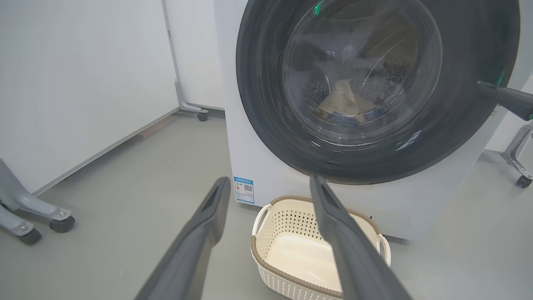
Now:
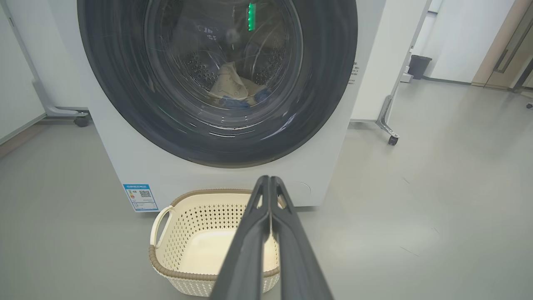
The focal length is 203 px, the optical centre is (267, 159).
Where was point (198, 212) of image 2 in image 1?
[288, 215]
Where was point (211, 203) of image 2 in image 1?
[302, 210]
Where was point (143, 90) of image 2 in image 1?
[268, 102]
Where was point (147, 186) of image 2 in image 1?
[251, 182]
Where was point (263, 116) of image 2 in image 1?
[373, 136]
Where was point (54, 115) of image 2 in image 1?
[184, 109]
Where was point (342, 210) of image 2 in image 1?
[440, 252]
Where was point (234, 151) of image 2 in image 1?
[336, 166]
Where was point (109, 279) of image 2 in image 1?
[212, 250]
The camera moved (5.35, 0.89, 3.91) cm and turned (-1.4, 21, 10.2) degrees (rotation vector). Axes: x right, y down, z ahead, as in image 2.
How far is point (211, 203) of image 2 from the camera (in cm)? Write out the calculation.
In image 1: (302, 210)
Lens distortion: small
Without the rotation = (302, 210) rotated by (1.4, -21, -10.2) degrees = (235, 204)
Parallax in x = 235 - 211 = 24 px
Pixels from centre = 235 - 267 = -32 px
Depth = (focal length × move right - pixels from centre × move ahead) / parallax = (203 × 5.35 - (-32) × 3.91) / 24 = (1086.05 - (-125.12)) / 24 = 1211.17 / 24 = 50.5 cm
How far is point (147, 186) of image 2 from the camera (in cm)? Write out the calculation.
In image 1: (251, 182)
Lens distortion: small
Without the rotation = (251, 182) rotated by (1.4, -21, -10.2) degrees = (175, 189)
Parallax in x = 175 - 147 = 28 px
Pixels from centre = 175 - 267 = -92 px
Depth = (focal length × move right - pixels from centre × move ahead) / parallax = (203 × 5.35 - (-92) × 3.91) / 28 = (1086.05 - (-359.72)) / 28 = 1445.77 / 28 = 51.6 cm
